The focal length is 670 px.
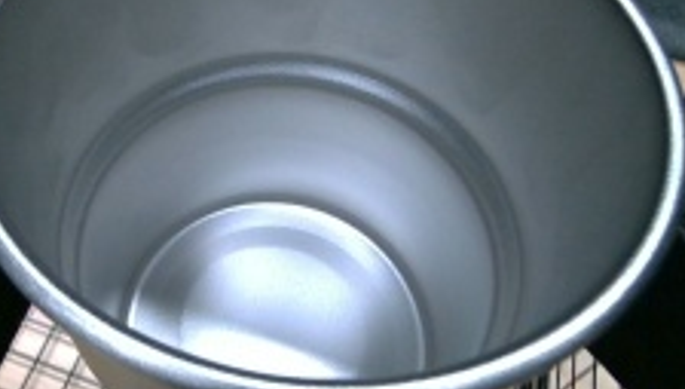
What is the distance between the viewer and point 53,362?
0.707ft

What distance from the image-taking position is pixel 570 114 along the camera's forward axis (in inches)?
3.52

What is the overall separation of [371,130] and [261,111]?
0.02m

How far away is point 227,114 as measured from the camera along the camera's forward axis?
113 mm

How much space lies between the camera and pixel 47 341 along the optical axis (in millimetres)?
219

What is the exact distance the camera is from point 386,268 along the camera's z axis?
127mm

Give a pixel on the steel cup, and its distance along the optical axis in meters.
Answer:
[319, 148], 0.120 meters

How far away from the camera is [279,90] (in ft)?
0.37

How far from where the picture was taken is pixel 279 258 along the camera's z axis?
0.13 metres

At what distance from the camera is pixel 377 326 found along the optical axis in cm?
12.0

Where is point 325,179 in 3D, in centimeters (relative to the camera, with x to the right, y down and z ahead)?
(-0.3, -0.3, 12.5)

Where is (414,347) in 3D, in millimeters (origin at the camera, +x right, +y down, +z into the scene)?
(11, 25, 118)

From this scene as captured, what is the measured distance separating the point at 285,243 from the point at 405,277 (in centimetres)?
2.3

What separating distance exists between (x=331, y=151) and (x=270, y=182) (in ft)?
0.04
